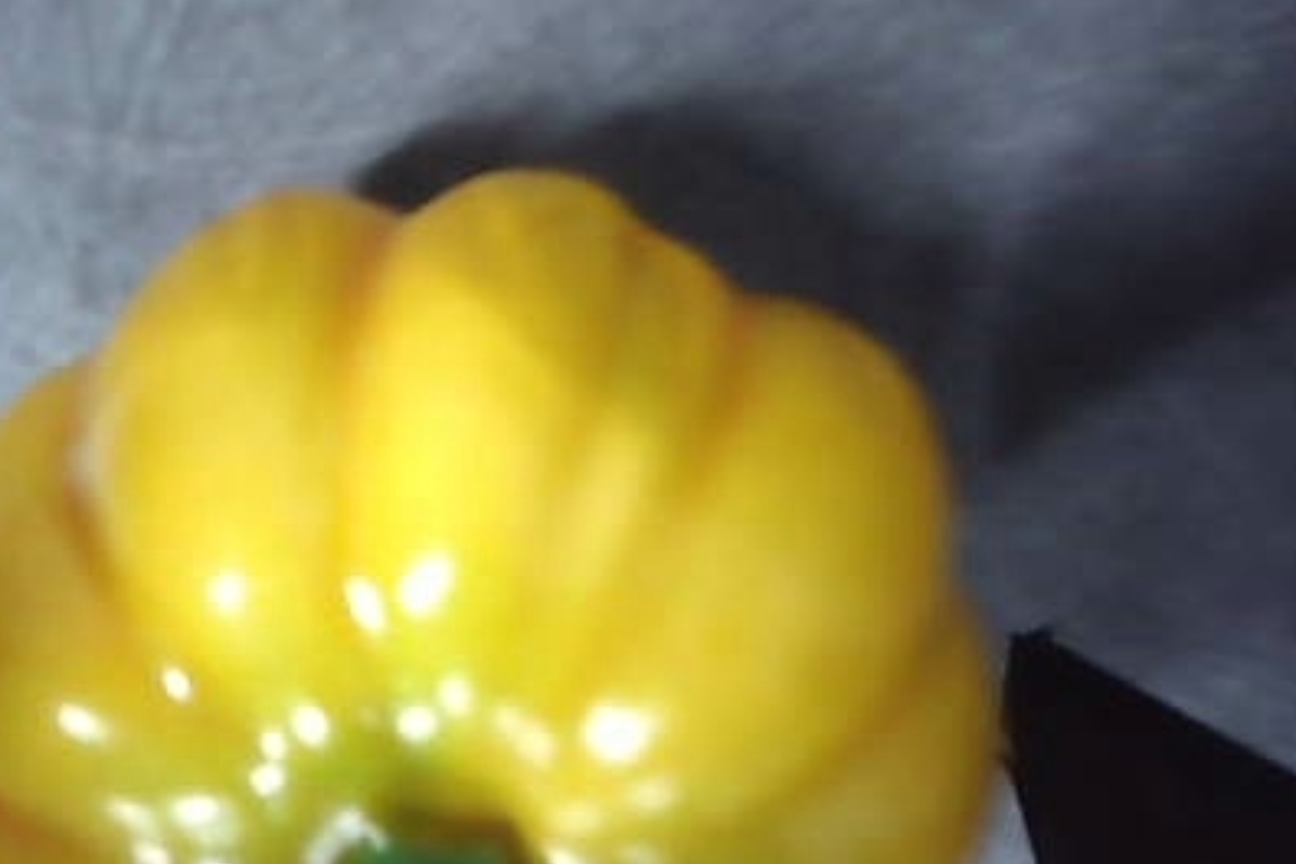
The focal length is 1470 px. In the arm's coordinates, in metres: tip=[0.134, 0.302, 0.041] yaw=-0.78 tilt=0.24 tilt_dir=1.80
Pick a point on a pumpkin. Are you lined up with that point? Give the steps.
Pumpkin: pixel (443, 633)
Spot straight below the gripper: (466, 689)
Offset right in the image ≈ 0.004 m
Offset up in the image ≈ 0.020 m
Image right, in the arm's axes = (cos(yaw), sin(yaw)) = (cos(-0.78), sin(-0.78)) = (0.711, -0.703)
Image up, in the arm's axes = (-sin(yaw), cos(yaw)) = (0.703, 0.711)
Move = offset right × image right + offset up × image up = 0.004 × (0.711, -0.703) + 0.020 × (0.703, 0.711) = (0.017, 0.011) m
Goal = tip + move = (0.134, 0.302) + (0.017, 0.011) = (0.151, 0.313) m
Length of the move = √(0.017² + 0.011²) = 0.02025 m
Lined up (within 0.02 m)? 0.02025 ≥ 0.02, so no
